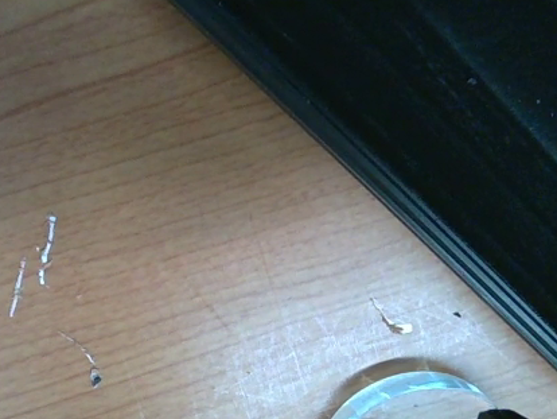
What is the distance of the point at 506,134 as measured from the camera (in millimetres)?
143

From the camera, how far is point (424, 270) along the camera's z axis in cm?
15.2

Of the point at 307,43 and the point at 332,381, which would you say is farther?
the point at 332,381

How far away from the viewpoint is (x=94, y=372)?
14.4cm

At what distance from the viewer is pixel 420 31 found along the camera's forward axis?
5.28 inches

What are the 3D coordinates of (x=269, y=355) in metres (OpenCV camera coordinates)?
(-0.003, 0.042, 0.151)

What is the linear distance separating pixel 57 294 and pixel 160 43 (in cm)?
7.1

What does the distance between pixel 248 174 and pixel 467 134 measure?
0.057 m

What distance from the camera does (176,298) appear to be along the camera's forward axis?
143 mm

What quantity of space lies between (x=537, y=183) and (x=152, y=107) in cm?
10.2

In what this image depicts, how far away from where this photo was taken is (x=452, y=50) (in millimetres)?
136

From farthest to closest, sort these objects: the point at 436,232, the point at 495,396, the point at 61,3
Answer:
the point at 495,396, the point at 436,232, the point at 61,3

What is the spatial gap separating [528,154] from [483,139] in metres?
0.013

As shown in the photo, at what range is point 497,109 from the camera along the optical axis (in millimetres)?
141

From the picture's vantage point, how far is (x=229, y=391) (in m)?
0.151

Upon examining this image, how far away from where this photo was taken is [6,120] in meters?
0.126

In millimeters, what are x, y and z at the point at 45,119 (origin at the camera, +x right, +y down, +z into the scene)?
(-58, -23, 128)

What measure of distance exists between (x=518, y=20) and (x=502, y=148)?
0.031 m

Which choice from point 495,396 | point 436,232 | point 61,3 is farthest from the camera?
point 495,396

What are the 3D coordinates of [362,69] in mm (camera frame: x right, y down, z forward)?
(20, -34, 133)

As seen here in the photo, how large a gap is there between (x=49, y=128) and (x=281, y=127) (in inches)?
2.31

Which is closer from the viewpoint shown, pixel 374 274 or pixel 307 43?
pixel 307 43

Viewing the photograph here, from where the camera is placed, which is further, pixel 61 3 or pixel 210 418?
pixel 210 418
